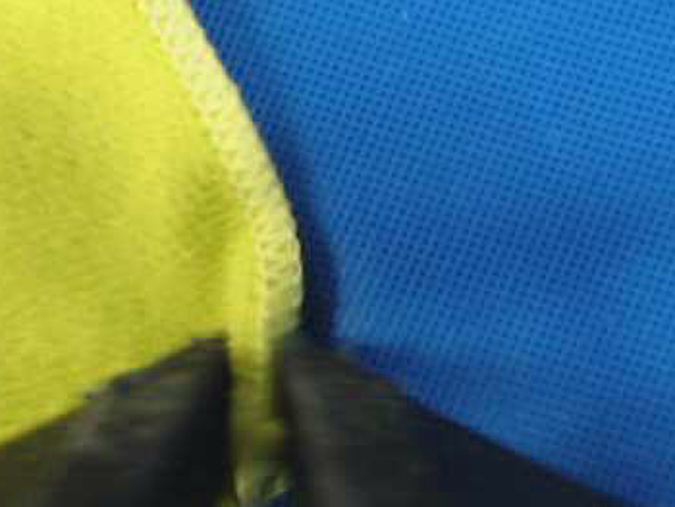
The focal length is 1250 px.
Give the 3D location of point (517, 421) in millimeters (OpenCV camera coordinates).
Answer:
(25, 23, 172)

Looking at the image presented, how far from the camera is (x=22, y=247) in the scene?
16.9 centimetres

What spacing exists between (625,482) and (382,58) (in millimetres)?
67

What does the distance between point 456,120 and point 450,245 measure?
1.7 cm

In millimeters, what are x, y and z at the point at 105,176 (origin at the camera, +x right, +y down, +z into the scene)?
(-32, -11, 171)

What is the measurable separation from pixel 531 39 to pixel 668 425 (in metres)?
0.06

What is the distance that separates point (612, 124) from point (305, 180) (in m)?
0.04

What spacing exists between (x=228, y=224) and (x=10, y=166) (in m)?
0.03

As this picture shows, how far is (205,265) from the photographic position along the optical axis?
17.1 centimetres

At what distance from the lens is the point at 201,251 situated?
0.560ft

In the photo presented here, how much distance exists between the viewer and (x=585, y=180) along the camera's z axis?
0.574 ft

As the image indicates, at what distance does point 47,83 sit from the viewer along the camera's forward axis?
0.17 m

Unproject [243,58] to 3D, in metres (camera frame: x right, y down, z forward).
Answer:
(-0.013, -0.026, 0.171)

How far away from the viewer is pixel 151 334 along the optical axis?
0.17 meters

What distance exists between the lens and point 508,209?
0.17m

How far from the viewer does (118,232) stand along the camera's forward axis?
17.0 centimetres

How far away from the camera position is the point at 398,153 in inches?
6.80
